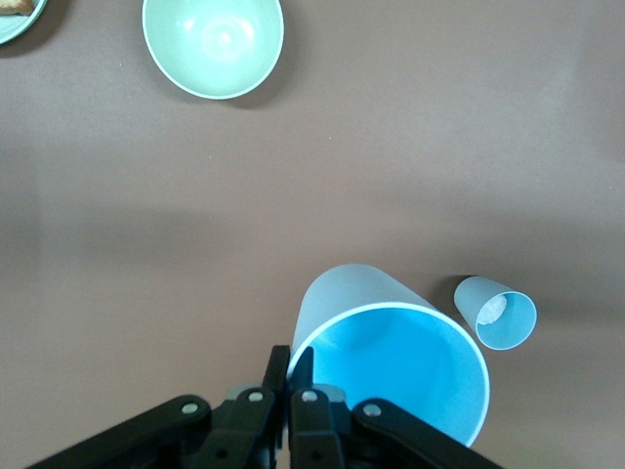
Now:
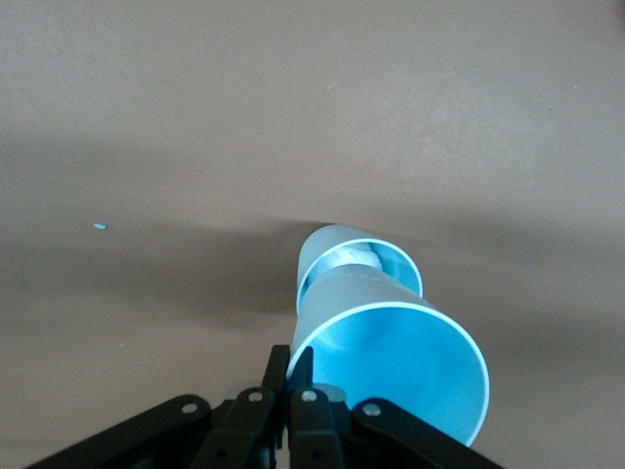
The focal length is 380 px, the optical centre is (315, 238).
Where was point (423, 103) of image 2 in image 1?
[522, 206]
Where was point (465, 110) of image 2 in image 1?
[545, 207]
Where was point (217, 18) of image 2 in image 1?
[415, 176]
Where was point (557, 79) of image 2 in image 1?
[598, 185]
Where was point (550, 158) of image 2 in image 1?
[596, 227]
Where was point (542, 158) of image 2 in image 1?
[592, 228]
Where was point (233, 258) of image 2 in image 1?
hidden
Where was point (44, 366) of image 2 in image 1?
hidden
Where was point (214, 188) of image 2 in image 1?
[410, 261]
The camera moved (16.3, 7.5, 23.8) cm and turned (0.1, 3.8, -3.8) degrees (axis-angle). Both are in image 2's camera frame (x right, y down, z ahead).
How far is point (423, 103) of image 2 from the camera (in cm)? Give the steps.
In image 1: (522, 206)
Lens distortion: small
With the camera's turn undone = (522, 206) rotated by (-0.1, -3.8, 3.8) degrees = (492, 220)
Shift in y = 220 - 103 = 117 px
Pixels from centre = 220 - 238 = -18 px
Depth = (focal length * move down - pixels from centre * move ahead) / shift = (380 * 7.5 - (-18) * 23.8) / 117 = (2850 - (-428.4)) / 117 = 3278.4 / 117 = 28.0 cm
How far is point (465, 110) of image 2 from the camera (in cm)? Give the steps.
In image 1: (545, 207)
Lens distortion: small
With the camera's turn undone = (545, 207) rotated by (-0.1, -3.8, 3.8) degrees = (513, 223)
Shift in y = 223 - 110 = 113 px
Pixels from centre = 223 - 238 = -15 px
Depth = (focal length * move down - pixels from centre * move ahead) / shift = (380 * 7.5 - (-15) * 23.8) / 113 = (2850 - (-357)) / 113 = 3207 / 113 = 28.4 cm
